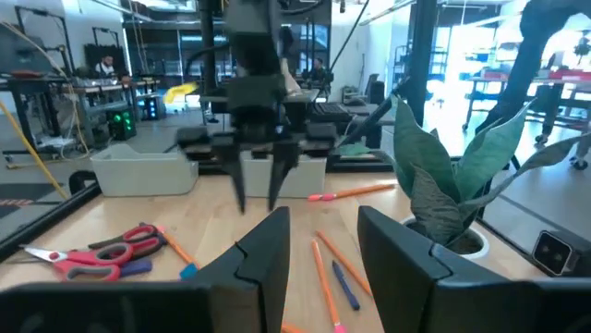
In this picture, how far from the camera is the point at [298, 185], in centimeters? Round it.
The camera sees the point at [298, 185] at a depth of 59 centimeters.
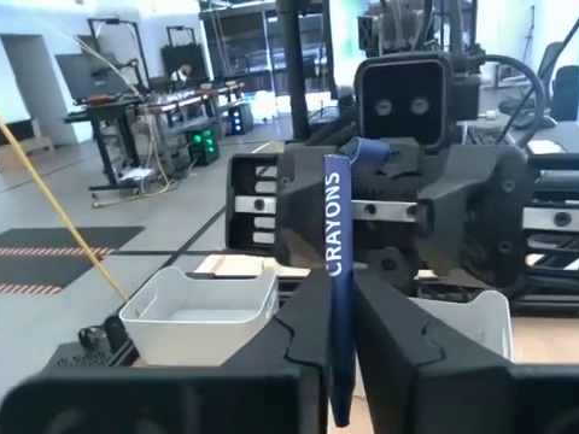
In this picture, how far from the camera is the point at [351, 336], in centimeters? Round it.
The camera sees the point at [351, 336] at a depth of 9 centimeters.
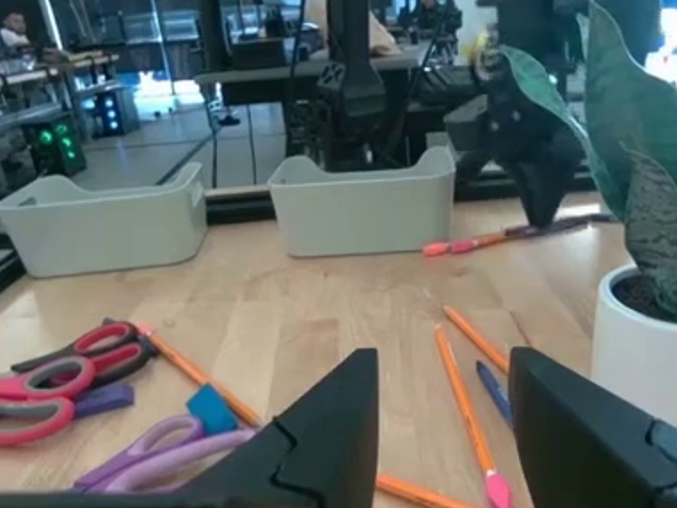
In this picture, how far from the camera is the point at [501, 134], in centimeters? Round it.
The camera sees the point at [501, 134] at a depth of 48 centimeters.
